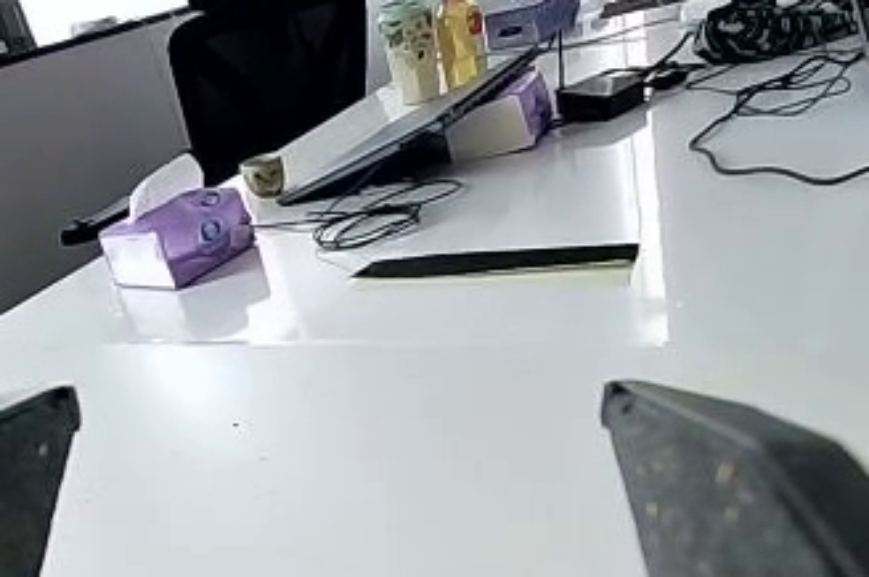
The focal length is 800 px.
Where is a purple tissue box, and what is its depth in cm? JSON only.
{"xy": [184, 239], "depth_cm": 74.7}
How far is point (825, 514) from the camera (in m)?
0.06
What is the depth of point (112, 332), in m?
0.69
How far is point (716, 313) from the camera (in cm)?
46.6
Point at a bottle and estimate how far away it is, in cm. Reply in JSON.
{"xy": [462, 14], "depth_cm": 113.5}
